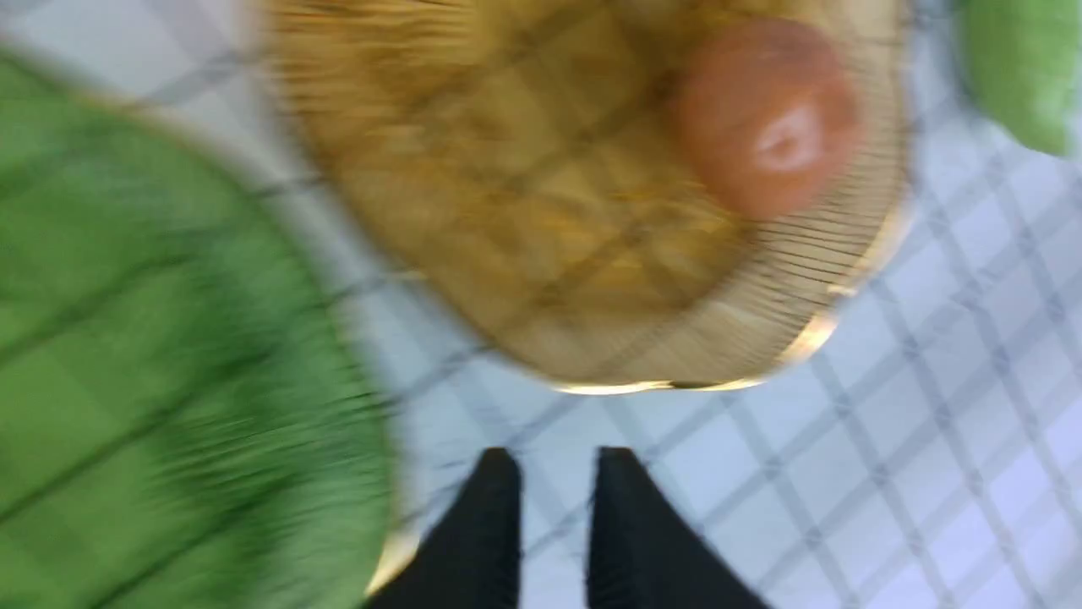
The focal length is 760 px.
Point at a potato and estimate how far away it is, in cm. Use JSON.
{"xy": [766, 119], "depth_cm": 26.9}
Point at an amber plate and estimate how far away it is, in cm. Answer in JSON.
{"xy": [523, 211], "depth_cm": 29.3}
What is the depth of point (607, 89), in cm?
30.5
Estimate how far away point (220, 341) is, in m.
0.253
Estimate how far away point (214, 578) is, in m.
0.258
